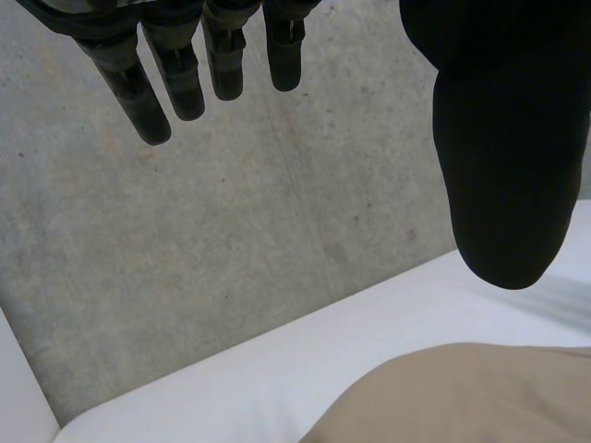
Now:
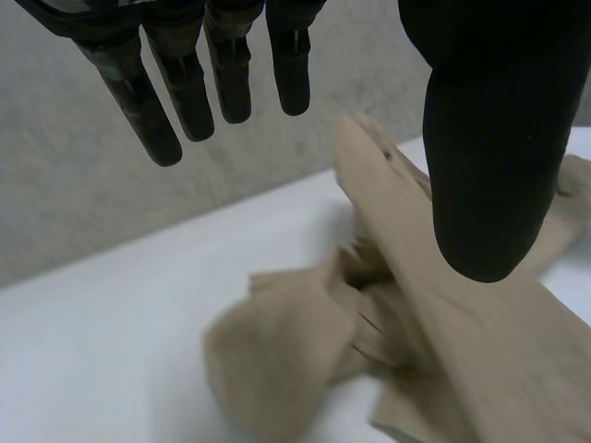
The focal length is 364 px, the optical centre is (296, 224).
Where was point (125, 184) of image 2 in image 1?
[249, 282]
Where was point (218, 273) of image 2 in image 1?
[347, 378]
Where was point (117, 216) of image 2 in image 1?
[243, 313]
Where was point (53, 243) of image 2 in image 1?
[188, 340]
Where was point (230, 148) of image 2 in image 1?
[344, 241]
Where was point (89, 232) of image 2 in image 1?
[218, 329]
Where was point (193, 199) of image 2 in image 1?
[310, 294]
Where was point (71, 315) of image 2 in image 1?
[211, 420]
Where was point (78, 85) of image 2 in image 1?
[213, 199]
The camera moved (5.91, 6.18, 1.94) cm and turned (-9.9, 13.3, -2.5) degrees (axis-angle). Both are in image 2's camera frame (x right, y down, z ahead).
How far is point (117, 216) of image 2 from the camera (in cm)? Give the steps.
Same point in image 1: (243, 313)
Lens distortion: small
Without the rotation = (243, 313) rotated by (9.9, -13.3, 2.5) degrees = (152, 247)
Shift in x = 152 - 117 = 35 px
Pixels from centre = 152 - 296 = -144 px
Depth = (focal length * move right - pixels from centre * move ahead) / shift = (364 * 5.91 - (-144) * 1.94) / 35 = (2151.24 - (-279.36)) / 35 = 2430.6 / 35 = 69.4 cm
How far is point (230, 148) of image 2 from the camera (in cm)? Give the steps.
Same point in image 1: (344, 241)
Lens distortion: small
Without the rotation = (344, 241) rotated by (9.9, -13.3, 2.5) degrees = (260, 178)
Shift in x = 260 - 230 = 30 px
Pixels from centre = 260 - 296 = -36 px
Depth = (focal length * move right - pixels from centre * move ahead) / shift = (364 * 5.91 - (-36) * 1.94) / 30 = (2151.24 - (-69.84)) / 30 = 2221.08 / 30 = 74.0 cm
